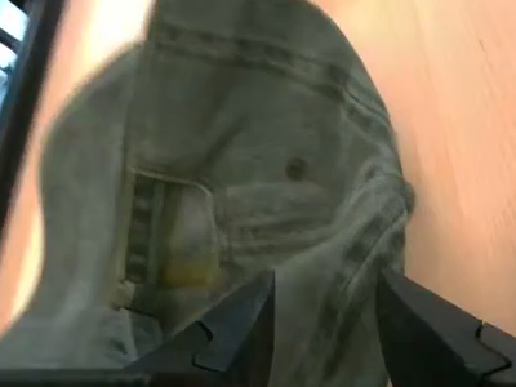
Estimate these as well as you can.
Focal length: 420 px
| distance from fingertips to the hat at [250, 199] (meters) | 0.083 |
